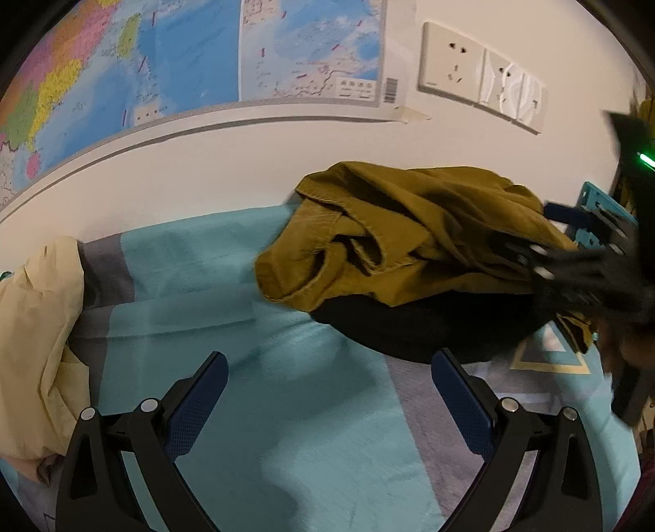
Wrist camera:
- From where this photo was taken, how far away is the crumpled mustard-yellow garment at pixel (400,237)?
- 172 mm
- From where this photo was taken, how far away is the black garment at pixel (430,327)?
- 193 mm
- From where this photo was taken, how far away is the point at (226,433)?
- 137 mm
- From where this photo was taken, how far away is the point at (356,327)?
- 196 mm
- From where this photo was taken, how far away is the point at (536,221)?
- 198 mm
